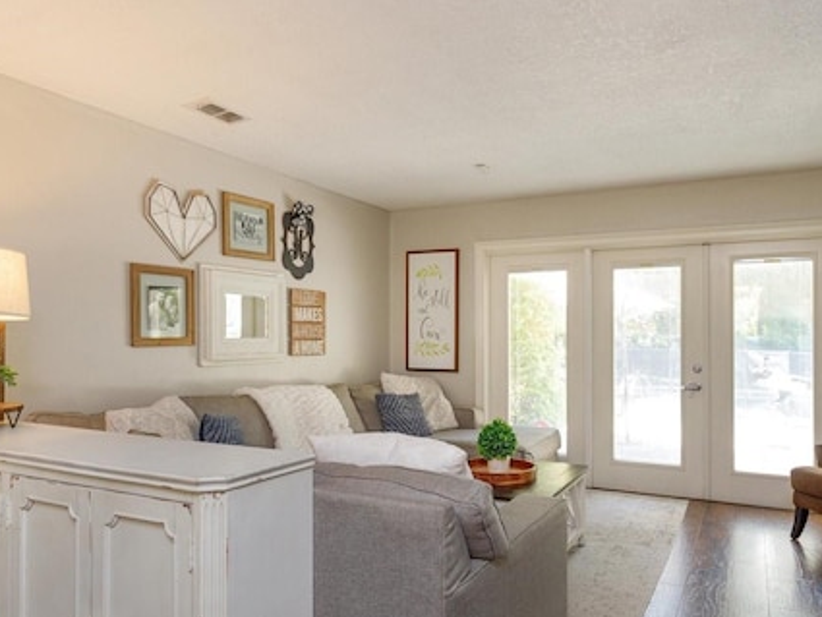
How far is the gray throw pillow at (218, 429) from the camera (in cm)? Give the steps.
Opposite edges: (198, 430), (243, 433)
Actual span ≈ 24.4 cm
Span in pixels = √((243 − 198)² + (433 − 430)²) = 45 px
Focal length ≈ 600 px
Distance = focal length × actual span ÷ span in pixels = 600 × 24.4 ÷ 45 = 325.3 cm
